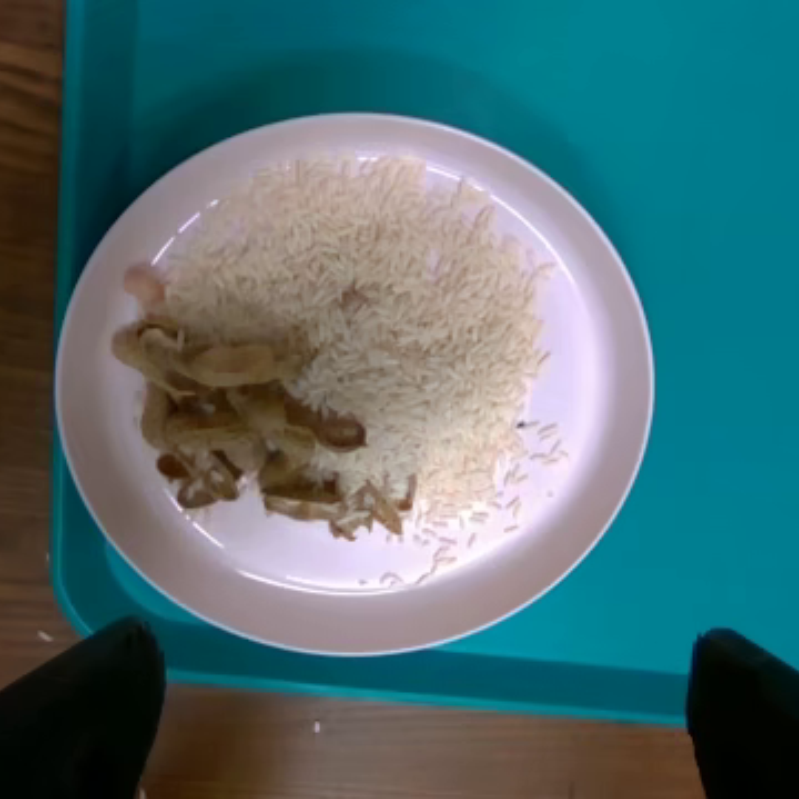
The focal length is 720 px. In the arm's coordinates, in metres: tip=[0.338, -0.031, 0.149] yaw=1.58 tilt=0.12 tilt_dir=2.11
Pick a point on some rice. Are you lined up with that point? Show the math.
Rice: at (349, 265)
Going straight down, the gripper lands at: (378, 341)
Offset right in the image ≈ -0.008 m
Offset up in the image ≈ 0.023 m
Image right, in the arm's axes = (cos(yaw), sin(yaw)) = (cos(1.58), sin(1.58)) = (-0.009, 1.000)
Image up, in the arm's axes = (-sin(yaw), cos(yaw)) = (-1.000, -0.009)
Move = offset right × image right + offset up × image up = -0.008 × (-0.009, 1.000) + 0.023 × (-1.000, -0.009) = (-0.023, -0.008) m
Goal = tip + move = (0.338, -0.031) + (-0.023, -0.008) = (0.315, -0.039) m
Length of the move = √((-0.023)² + (-0.008)²) = 0.024 m
Lined up (within 0.02 m)? 0.024 ≥ 0.02, so no
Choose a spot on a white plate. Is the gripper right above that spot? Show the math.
White plate: at (309, 591)
Going straight down, the gripper lands at: (378, 341)
Offset right in the image ≈ -0.027 m
Offset up in the image ≈ -0.099 m
Image right, in the arm's axes = (cos(yaw), sin(yaw)) = (cos(1.58), sin(1.58)) = (-0.009, 1.000)
Image up, in the arm's axes = (-sin(yaw), cos(yaw)) = (-1.000, -0.009)
Move = offset right × image right + offset up × image up = -0.027 × (-0.009, 1.000) + (-0.099) × (-1.000, -0.009) = (0.099, -0.026) m
Goal = tip + move = (0.338, -0.031) + (0.099, -0.026) = (0.437, -0.057) m
Length of the move = √(0.099² + (-0.026)²) = 0.102 m
Lined up (within 0.02 m)? 0.102 ≥ 0.02, so no
